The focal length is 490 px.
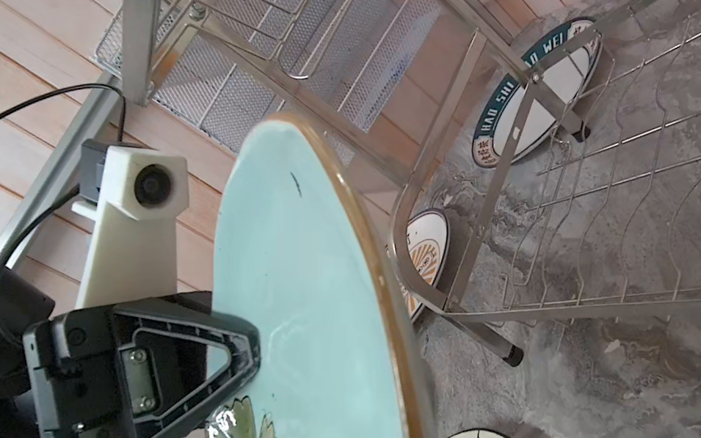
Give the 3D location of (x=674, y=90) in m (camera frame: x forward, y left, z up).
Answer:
(0.398, -0.283, 0.105)

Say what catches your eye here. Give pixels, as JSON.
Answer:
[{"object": "blue plate", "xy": [323, 304]}]

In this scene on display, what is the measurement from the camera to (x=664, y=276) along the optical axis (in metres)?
0.309

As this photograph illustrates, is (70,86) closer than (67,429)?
No

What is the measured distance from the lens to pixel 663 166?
0.363 meters

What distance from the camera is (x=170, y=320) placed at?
23.0 centimetres

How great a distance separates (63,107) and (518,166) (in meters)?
0.589

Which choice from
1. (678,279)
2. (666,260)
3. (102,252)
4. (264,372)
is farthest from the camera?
(666,260)

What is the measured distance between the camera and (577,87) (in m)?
0.538

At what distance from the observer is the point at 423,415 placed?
0.080m

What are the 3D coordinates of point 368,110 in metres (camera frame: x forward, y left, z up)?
(0.726, -0.032, 0.142)

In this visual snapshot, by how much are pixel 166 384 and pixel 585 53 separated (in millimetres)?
545

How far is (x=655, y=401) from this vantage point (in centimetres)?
26.8

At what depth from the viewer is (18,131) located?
72.4 cm

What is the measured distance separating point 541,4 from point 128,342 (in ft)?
2.355

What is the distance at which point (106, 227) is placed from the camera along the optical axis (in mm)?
244

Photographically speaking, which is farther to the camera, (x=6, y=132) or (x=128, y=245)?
(x=6, y=132)

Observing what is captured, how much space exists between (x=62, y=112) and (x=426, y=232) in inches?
19.48
